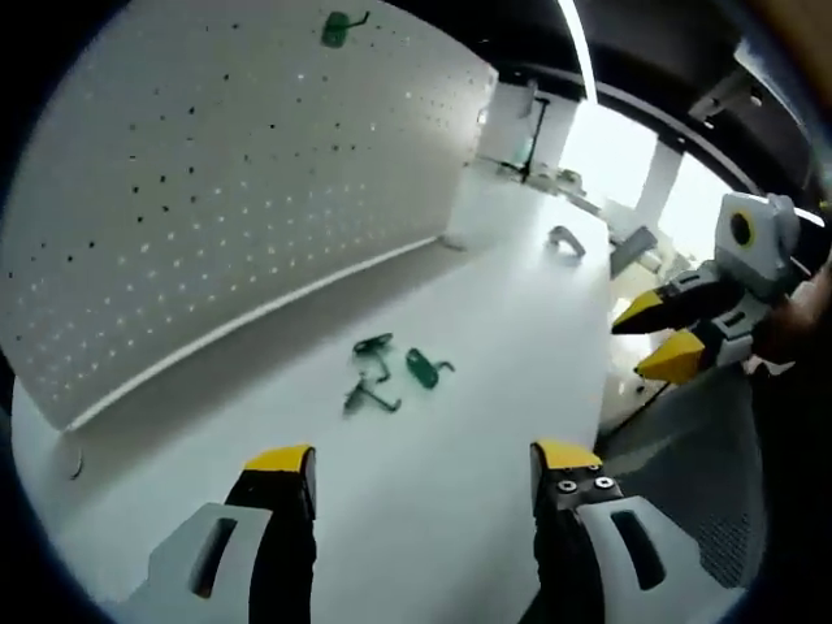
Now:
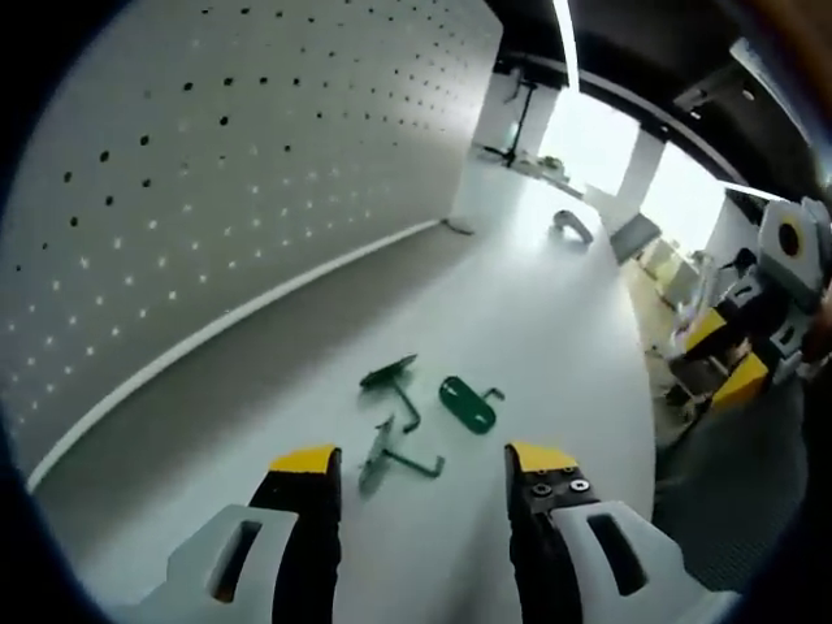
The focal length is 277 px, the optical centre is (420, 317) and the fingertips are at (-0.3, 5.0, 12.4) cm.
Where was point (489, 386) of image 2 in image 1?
[442, 360]
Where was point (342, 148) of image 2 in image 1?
[338, 168]
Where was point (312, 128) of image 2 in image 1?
[310, 147]
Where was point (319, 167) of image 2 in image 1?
[313, 187]
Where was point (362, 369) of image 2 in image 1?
[349, 345]
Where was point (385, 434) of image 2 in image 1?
[364, 380]
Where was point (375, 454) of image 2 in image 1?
[355, 389]
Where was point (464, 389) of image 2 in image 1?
[422, 359]
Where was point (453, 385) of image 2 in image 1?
[414, 355]
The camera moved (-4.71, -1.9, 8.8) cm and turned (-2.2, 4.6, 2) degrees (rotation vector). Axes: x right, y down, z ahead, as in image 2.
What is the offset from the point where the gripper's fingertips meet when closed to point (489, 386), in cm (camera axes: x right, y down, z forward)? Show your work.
Match in image 1: (442, 360)
Lens distortion: small
Without the rotation = (442, 360) rotated by (2.2, -4.6, -2) degrees = (421, 349)
Parallax in x = 421 - 489 = -68 px
Pixels from centre = 421 - 420 = 1 px
Depth = (focal length * move right - pixels from centre * move ahead) / parallax = (277 * (-4.71) - 1 * 8.8) / (-68) = (-1304.67 - 8.8) / (-68) = -1313.47 / (-68) = 19.3 cm
Right of the camera ~ 5.1 cm
Down from the camera ~ 5.0 cm
From the fingertips = (right, down, depth) - fingertips = (5.1, 5.0, 19.3) - (-0.3, 5.0, 12.4) = (5.4, 0.0, 6.9) cm
Would the fingertips close on that exact spot? no
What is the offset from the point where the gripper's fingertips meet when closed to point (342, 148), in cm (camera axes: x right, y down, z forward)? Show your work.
Match in image 1: (338, 168)
Lens distortion: too large to triangulate
Estimated depth ~ 19.3 cm
Right of the camera ~ -6.4 cm
Down from the camera ~ -14.1 cm
From the fingertips = (right, down, depth) - fingertips = (-6.4, -14.1, 19.3) - (-0.3, 5.0, 12.4) = (-6.1, -19.1, 6.9) cm
Would the fingertips close on that exact spot? no
